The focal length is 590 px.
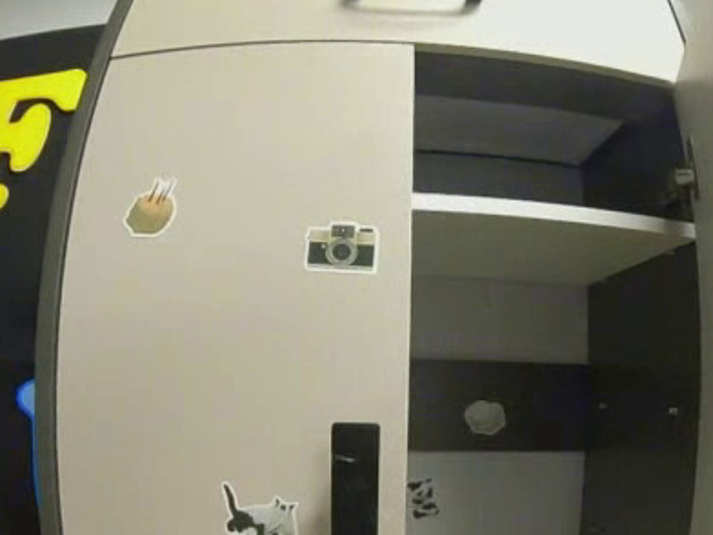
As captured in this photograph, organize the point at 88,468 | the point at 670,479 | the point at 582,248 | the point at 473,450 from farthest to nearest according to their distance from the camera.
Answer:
the point at 473,450 > the point at 582,248 > the point at 670,479 > the point at 88,468

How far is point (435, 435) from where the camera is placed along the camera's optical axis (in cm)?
68.9

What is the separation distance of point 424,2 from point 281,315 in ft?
1.129

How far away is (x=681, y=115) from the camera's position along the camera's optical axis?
46.6 centimetres

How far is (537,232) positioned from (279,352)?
0.830ft

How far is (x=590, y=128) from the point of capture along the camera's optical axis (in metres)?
0.612

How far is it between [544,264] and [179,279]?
393 mm

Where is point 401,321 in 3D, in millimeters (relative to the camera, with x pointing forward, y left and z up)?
(395, -30, -41)

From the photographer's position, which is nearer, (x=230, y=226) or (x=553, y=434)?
(x=230, y=226)

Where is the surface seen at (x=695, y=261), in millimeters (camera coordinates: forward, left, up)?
(453, -293, 23)

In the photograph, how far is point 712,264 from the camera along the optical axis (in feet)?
1.363

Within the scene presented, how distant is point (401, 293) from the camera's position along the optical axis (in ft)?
1.312

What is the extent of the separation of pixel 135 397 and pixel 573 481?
0.580 meters

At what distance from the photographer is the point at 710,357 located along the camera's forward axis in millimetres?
404

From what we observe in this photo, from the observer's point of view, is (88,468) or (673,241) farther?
(673,241)

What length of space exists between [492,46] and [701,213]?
0.777 ft

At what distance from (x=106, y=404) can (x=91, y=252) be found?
128mm

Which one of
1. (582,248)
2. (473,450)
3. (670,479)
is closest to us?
(670,479)

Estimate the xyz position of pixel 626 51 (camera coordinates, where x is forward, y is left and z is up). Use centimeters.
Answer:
(47.0, -23.8, 24.4)

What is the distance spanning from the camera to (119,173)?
42.3cm

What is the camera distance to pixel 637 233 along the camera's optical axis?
0.466 meters

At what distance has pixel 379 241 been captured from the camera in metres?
0.411
